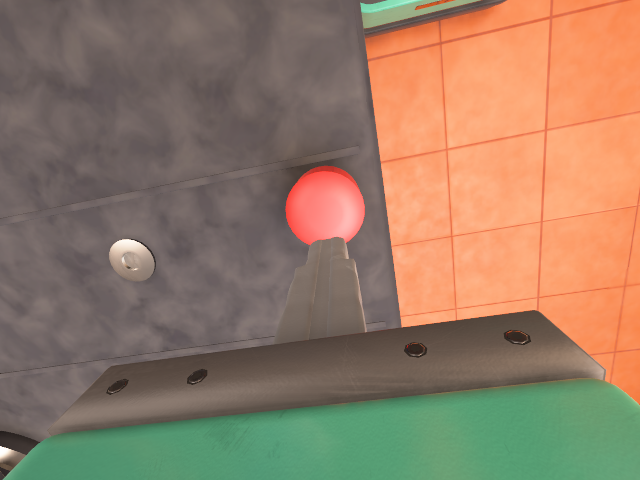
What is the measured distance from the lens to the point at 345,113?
0.913 feet

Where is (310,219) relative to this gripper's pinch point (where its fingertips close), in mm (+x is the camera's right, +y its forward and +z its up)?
(-15, 73, 28)

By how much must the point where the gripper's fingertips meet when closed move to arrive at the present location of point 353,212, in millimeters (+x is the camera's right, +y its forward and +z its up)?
(22, 71, 34)

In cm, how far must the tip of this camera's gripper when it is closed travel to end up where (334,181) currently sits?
8.7

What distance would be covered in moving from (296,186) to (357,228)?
0.213ft

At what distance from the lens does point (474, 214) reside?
1.028 m

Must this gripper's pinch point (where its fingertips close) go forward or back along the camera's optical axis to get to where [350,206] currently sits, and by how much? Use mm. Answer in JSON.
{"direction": "forward", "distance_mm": 69}

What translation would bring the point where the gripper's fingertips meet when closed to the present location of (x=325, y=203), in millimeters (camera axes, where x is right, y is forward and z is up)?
(-2, 68, 41)

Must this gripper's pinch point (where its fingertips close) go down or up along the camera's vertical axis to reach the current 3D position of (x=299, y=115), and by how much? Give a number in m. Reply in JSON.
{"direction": "up", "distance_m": 0.127}

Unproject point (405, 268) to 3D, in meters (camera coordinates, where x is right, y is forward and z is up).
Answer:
(0.317, 1.108, -0.106)

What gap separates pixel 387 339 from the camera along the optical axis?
69 mm

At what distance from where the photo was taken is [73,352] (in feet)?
1.284

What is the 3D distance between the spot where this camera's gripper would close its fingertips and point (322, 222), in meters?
0.078

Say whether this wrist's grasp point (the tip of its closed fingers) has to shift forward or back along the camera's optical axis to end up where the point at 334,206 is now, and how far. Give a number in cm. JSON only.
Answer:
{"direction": "forward", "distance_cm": 6.8}

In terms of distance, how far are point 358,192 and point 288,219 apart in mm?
66

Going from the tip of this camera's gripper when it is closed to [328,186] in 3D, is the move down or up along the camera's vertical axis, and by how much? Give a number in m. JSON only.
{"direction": "up", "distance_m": 0.055}

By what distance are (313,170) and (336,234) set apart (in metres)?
0.064

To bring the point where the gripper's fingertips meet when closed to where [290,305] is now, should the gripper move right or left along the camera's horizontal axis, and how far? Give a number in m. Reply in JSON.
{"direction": "left", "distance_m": 0.018}

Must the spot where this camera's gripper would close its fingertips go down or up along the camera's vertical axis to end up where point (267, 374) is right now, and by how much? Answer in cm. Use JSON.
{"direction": "down", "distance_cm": 2.0}

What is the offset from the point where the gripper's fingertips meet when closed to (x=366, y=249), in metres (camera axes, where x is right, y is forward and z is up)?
(0.044, 0.137, 0.000)
